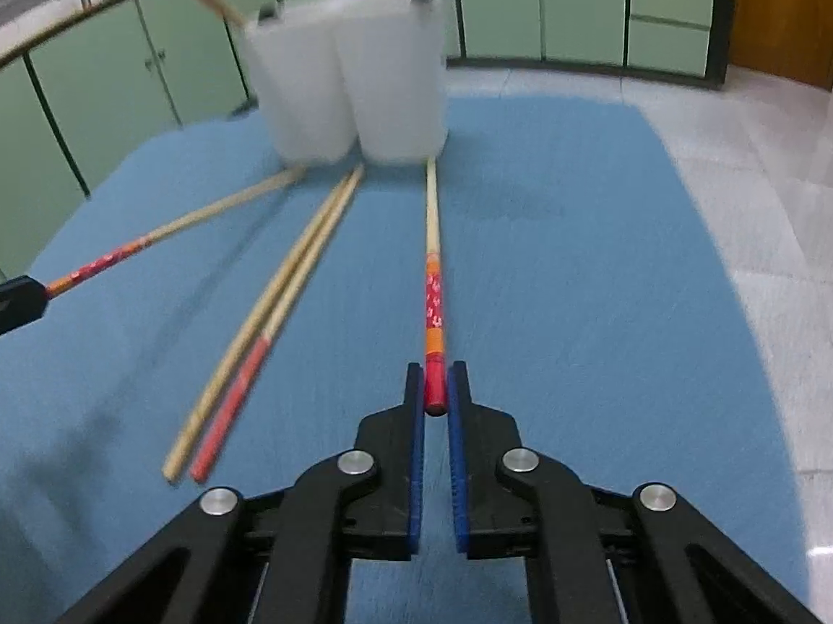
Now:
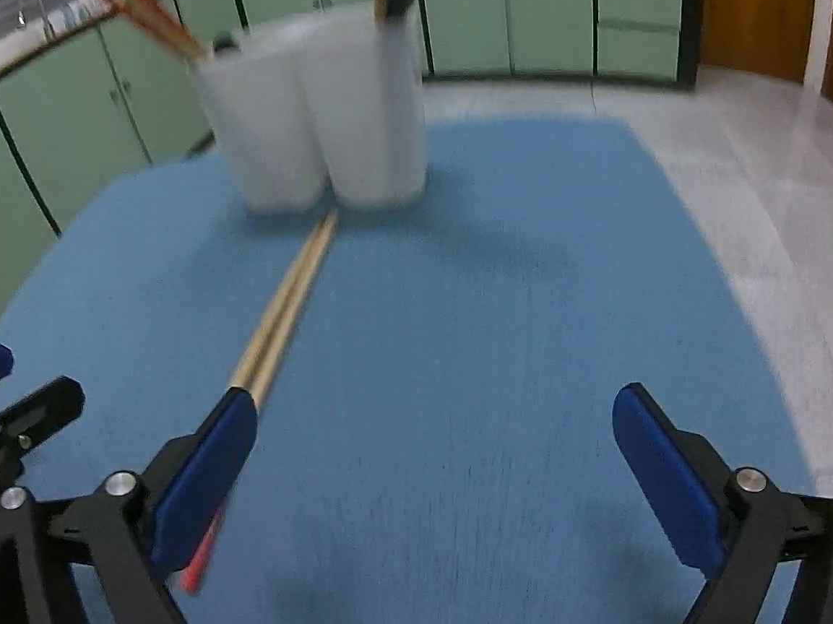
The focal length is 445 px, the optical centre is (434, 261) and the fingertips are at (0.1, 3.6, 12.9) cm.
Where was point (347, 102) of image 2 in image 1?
[379, 69]
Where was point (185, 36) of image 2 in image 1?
[227, 6]
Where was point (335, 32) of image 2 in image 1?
[372, 7]
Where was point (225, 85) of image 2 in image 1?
[267, 49]
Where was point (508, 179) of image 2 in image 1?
[519, 145]
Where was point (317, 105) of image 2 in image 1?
[350, 71]
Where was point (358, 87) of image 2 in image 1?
[387, 55]
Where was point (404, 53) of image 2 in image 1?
[433, 29]
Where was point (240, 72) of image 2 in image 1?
[282, 38]
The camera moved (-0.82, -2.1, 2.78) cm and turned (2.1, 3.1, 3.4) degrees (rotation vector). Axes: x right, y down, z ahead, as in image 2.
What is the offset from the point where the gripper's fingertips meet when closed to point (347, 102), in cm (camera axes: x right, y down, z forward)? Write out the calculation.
Same point in image 1: (379, 69)
Lens distortion: too large to triangulate
Estimated depth ≈ 24.9 cm
Right of the camera ≈ -5.1 cm
Down from the camera ≈ -9.5 cm
Offset = (right, down, depth) - fingertips = (-5.1, -9.5, 24.9) - (0.1, 3.6, 12.9) = (-5.2, -13.1, 12.0) cm
Between the fingers? no
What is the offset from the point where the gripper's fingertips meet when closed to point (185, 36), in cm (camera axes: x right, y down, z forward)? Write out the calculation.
Same point in image 1: (227, 6)
Lens distortion: too large to triangulate
Estimated depth ≈ 21.8 cm
Right of the camera ≈ -15.4 cm
Down from the camera ≈ -14.0 cm
Offset = (right, down, depth) - fingertips = (-15.4, -14.0, 21.8) - (0.1, 3.6, 12.9) = (-15.5, -17.6, 8.9) cm
Between the fingers? no
